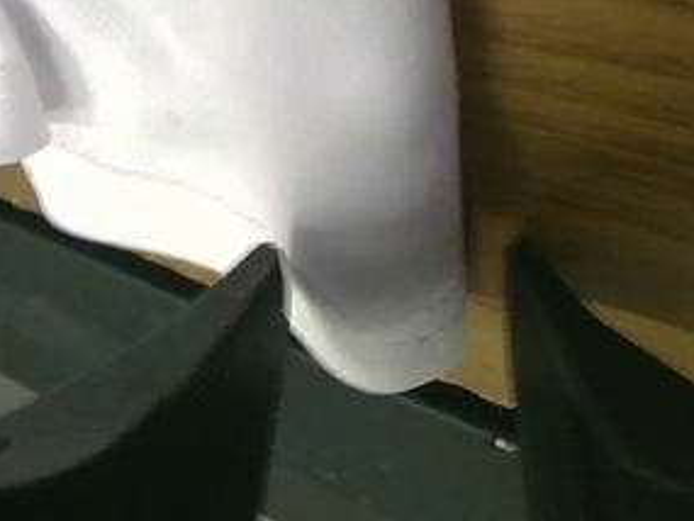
more distant: the surface at column 653, row 227 or the surface at column 176, row 483 = The surface at column 653, row 227
the surface at column 376, row 278 depth value = 5.7 in
less depth (the surface at column 200, row 288 vs the surface at column 232, row 339) = The surface at column 232, row 339
depth at the surface at column 113, row 402 = 3.6 in
the surface at column 35, row 269 z-depth = 11.1 in
